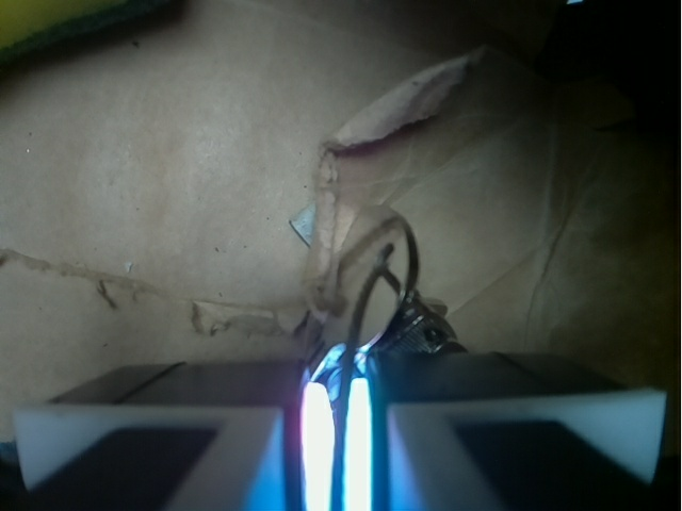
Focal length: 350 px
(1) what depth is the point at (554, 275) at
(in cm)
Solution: 7.4
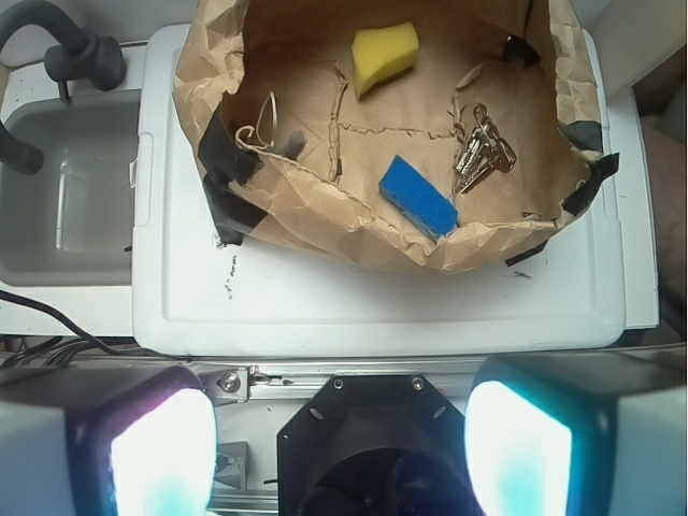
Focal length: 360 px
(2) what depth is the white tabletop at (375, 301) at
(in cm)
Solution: 28.0
